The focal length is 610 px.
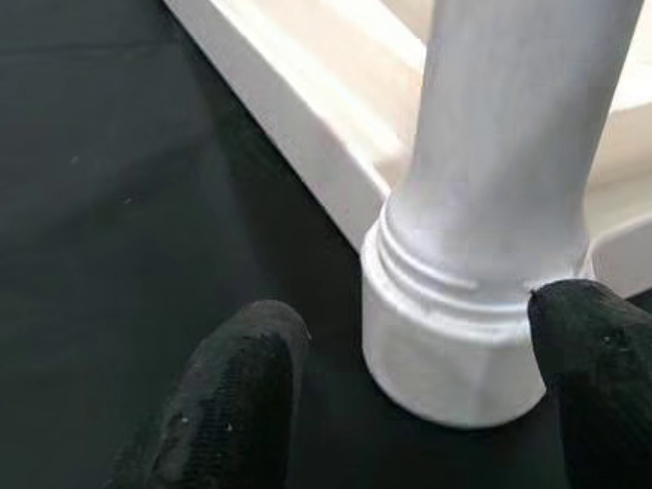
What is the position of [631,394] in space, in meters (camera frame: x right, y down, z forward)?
(0.034, 0.017, 0.064)

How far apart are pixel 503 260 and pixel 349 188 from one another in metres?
0.074

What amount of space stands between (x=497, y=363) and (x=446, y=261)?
0.027 m

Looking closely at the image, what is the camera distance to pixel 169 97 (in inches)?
11.86

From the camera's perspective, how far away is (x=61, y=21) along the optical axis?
382 millimetres

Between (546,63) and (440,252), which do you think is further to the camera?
(440,252)

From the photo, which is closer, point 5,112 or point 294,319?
point 294,319

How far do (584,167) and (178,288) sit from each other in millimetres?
131

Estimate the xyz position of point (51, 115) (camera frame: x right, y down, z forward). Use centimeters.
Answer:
(-12.6, -6.0, 29.1)

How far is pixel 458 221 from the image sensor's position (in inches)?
4.96

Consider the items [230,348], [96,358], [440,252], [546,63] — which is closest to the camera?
[230,348]

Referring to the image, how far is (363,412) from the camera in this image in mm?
161

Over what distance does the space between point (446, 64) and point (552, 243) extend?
0.148 ft

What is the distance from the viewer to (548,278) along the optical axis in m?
0.132

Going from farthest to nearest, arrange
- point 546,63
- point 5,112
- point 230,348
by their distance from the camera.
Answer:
point 5,112, point 546,63, point 230,348

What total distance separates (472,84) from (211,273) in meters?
0.121

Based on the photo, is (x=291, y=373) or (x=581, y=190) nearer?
(x=291, y=373)

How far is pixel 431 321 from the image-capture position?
0.446 feet

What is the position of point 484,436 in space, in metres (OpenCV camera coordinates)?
(0.041, 0.050, 0.154)

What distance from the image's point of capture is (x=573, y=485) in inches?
2.98

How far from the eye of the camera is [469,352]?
0.135m

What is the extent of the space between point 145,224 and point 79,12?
234mm

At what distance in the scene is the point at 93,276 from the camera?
20.4 cm
